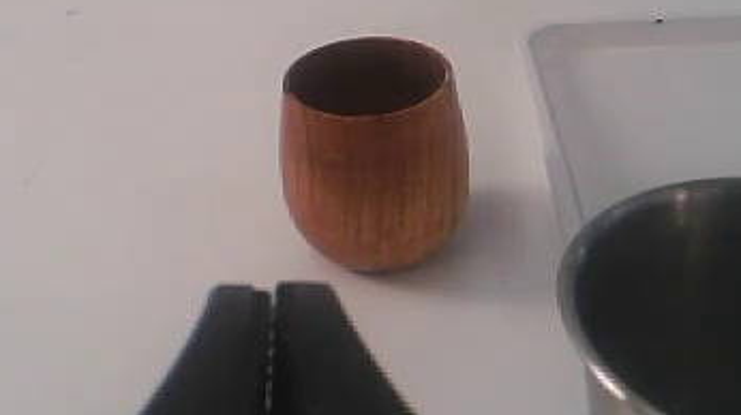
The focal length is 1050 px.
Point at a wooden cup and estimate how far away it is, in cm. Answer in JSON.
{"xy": [371, 129], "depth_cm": 37.9}
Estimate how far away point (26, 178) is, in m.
0.507
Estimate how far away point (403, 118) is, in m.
0.378
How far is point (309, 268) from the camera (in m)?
0.424
